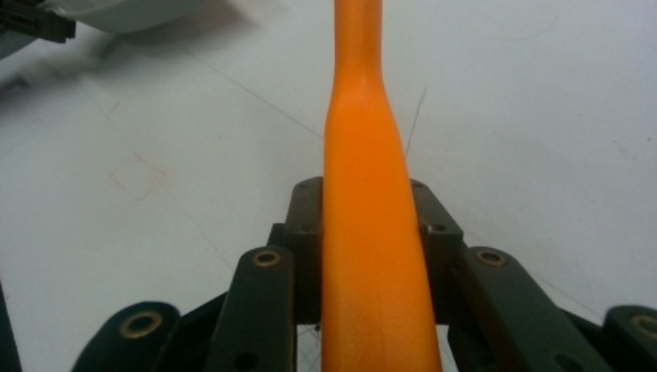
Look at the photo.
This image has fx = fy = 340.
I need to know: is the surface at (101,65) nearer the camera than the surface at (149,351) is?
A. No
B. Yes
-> A
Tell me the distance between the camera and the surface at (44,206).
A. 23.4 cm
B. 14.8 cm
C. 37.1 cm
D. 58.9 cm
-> A
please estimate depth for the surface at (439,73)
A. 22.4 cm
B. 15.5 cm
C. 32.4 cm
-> A
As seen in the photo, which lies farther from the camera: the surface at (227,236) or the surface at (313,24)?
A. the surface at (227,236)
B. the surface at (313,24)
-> B
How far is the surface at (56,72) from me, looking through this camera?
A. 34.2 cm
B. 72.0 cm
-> A
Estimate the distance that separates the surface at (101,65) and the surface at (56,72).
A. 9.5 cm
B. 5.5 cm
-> B
